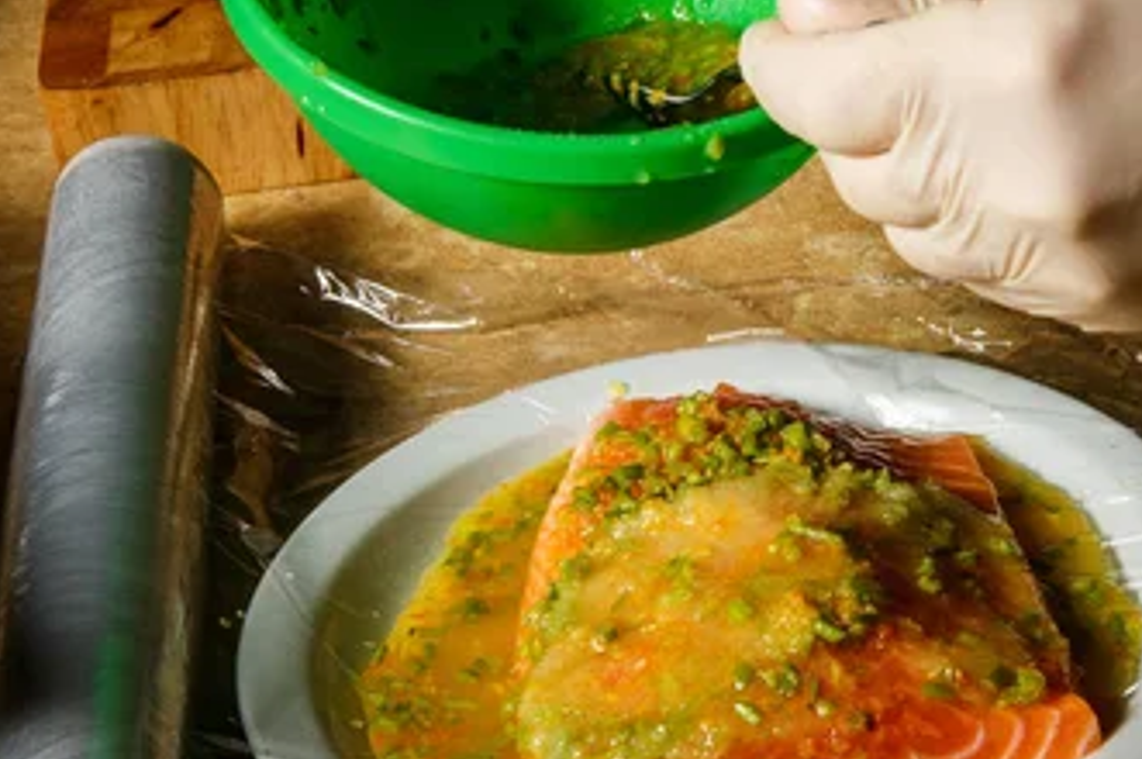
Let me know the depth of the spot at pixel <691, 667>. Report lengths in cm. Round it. About 70 centimetres.
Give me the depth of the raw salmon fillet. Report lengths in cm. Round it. About 70 centimetres.
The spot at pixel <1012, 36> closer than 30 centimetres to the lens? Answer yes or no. No.
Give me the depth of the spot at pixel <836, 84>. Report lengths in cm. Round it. About 72 centimetres.
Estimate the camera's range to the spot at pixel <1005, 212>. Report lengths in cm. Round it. About 74 centimetres.
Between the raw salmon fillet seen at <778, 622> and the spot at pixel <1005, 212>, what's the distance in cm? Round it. About 12 centimetres.
